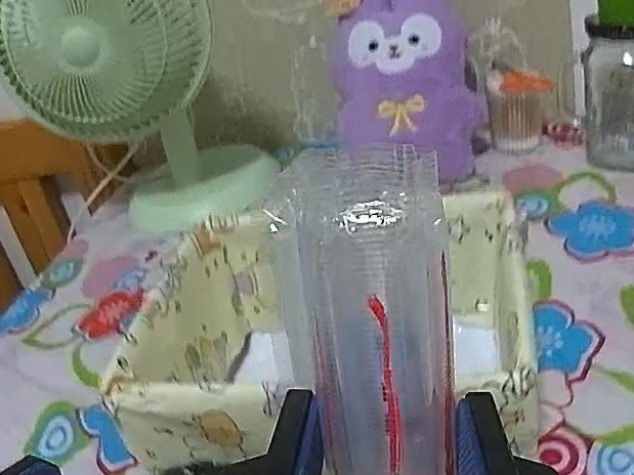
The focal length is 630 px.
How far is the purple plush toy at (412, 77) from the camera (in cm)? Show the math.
Physical size ≈ 12.5 cm
Opposite edges: (336, 85), (464, 72)
Size in pixels = √((464 - 336)² + (85 - 72)²) = 129 px
Depth = focal length · physical size / size in pixels = 630 · 12.5 / 129 = 61.0 cm
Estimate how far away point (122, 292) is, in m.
0.527
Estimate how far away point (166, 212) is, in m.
0.616
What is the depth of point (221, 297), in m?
0.392
